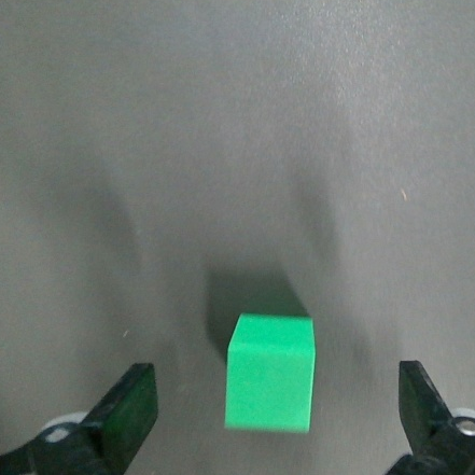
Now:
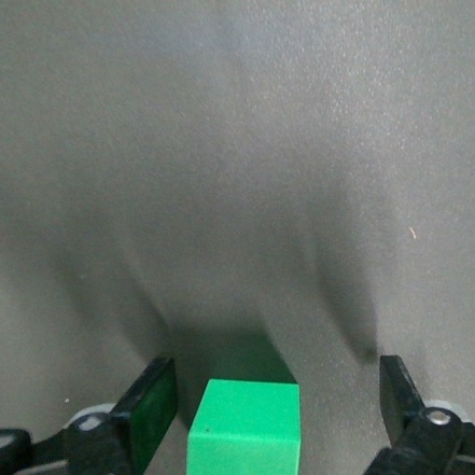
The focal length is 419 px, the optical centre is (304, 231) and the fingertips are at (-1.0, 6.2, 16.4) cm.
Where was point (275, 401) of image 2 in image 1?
[294, 328]
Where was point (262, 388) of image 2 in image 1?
[282, 321]
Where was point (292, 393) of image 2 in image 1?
[306, 324]
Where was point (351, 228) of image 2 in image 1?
[354, 191]
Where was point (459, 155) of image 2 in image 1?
[441, 130]
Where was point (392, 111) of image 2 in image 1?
[386, 96]
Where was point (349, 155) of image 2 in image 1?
[351, 131]
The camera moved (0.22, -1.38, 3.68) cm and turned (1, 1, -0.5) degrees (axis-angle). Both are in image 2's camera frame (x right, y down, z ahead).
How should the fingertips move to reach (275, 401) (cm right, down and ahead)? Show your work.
In image 1: (294, 328)
Lens distortion: small
With the camera's turn undone = (294, 328) rotated by (-1, -1, 0.5) degrees = (286, 336)
Shift in y = 336 - 401 = -65 px
Pixels from centre = 336 - 231 = 105 px
Depth = (focal length * move down - pixels from centre * move ahead) / shift = (419 * (-1.38) - 105 * 3.68) / (-65) = (-578.22 - 386.4) / (-65) = -964.62 / (-65) = 14.8 cm
Right of the camera = (x - centre x) * depth / focal length = (275 - 304) * 14.8 / 419 = -1.0 cm
Down from the camera = (y - centre y) * depth / focal length = (401 - 231) * 14.8 / 419 = 6.0 cm
From the fingertips = (right, down, depth) - fingertips = (-1.0, 6.0, 14.8) - (-1.0, 6.2, 16.4) = (0.0, -0.2, -1.6) cm
Between the fingers? yes
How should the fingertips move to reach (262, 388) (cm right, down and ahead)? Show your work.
In image 1: (282, 321)
Lens distortion: small
With the camera's turn undone = (282, 321) rotated by (-1, -1, 0.5) degrees = (274, 329)
Shift in y = 329 - 388 = -59 px
Pixels from centre = 329 - 231 = 98 px
Depth = (focal length * move down - pixels from centre * move ahead) / shift = (419 * (-1.38) - 98 * 3.68) / (-59) = (-578.22 - 360.64) / (-59) = -938.86 / (-59) = 15.9 cm
Right of the camera = (x - centre x) * depth / focal length = (262 - 304) * 15.9 / 419 = -1.6 cm
Down from the camera = (y - centre y) * depth / focal length = (388 - 231) * 15.9 / 419 = 6.0 cm
From the fingertips = (right, down, depth) - fingertips = (-1.6, 6.0, 15.9) - (-1.0, 6.2, 16.4) = (-0.6, -0.2, -0.5) cm
Between the fingers? yes
